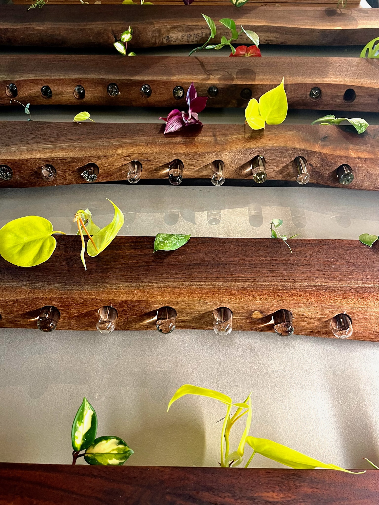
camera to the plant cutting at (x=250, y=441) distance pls 0.503 meters
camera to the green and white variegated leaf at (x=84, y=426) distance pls 0.523 meters
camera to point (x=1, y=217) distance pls 0.722 meters
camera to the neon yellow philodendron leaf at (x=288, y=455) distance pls 0.483 meters
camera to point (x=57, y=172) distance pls 0.717 meters
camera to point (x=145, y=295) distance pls 0.589 meters
